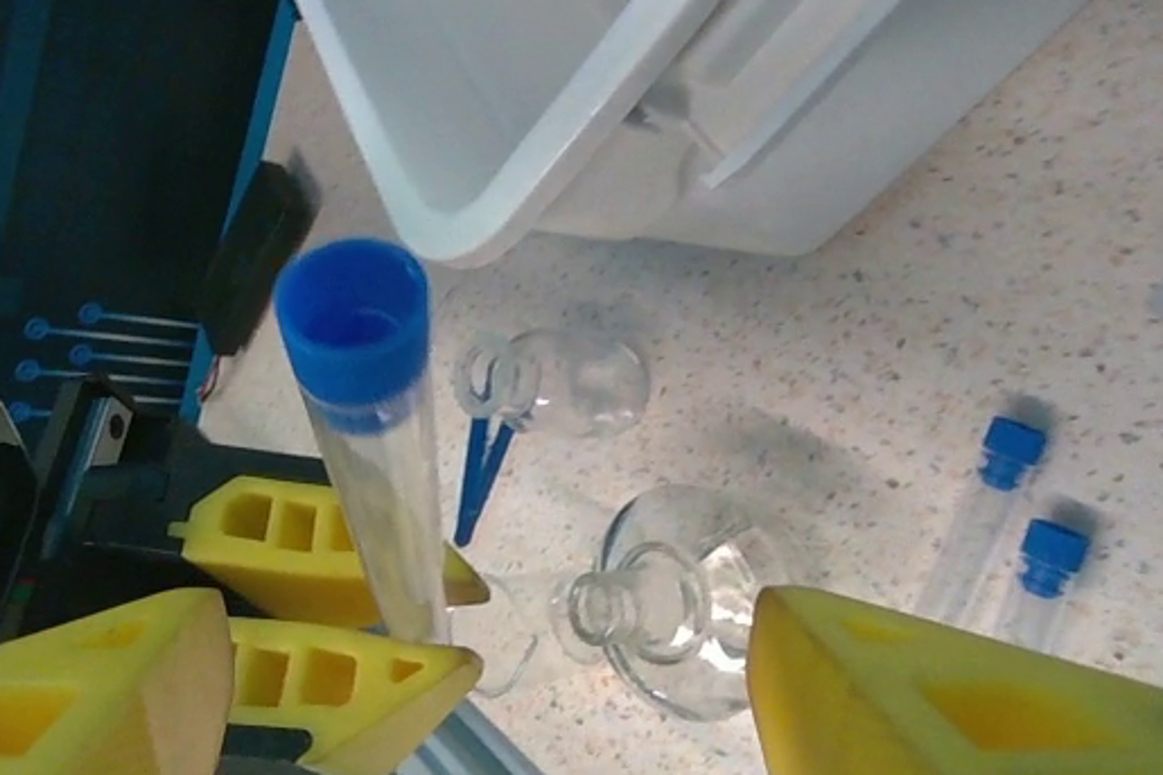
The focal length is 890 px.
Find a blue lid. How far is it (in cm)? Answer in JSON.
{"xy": [1010, 441], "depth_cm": 26.4}
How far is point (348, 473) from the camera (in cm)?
10.7
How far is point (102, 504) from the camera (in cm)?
18.5
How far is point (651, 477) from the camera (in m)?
0.38
